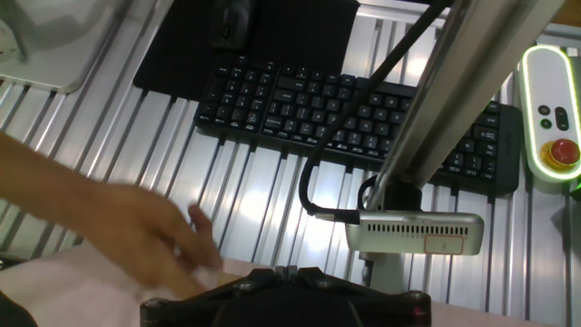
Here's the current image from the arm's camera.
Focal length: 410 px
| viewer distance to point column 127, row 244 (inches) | 12.3 |
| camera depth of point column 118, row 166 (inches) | 19.5 |
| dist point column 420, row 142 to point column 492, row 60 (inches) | 3.4 |
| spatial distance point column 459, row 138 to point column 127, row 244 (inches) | 9.7 |
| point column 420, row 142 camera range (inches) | 10.3 |
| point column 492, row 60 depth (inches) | 7.2 |
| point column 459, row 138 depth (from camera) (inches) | 9.5 |
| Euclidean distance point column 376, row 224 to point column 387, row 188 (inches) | 2.4 |
